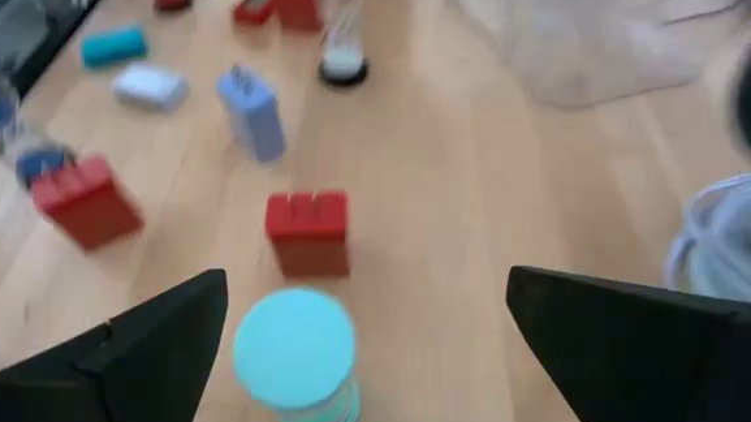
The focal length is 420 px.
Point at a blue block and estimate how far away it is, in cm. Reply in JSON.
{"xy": [109, 47], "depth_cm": 42.0}
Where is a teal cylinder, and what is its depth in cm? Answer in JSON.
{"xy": [296, 334], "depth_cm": 15.0}
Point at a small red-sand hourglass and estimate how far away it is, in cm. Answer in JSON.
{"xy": [171, 4], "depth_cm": 48.0}
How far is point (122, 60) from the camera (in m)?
0.432
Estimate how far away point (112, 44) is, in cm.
42.2
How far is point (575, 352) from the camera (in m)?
0.082
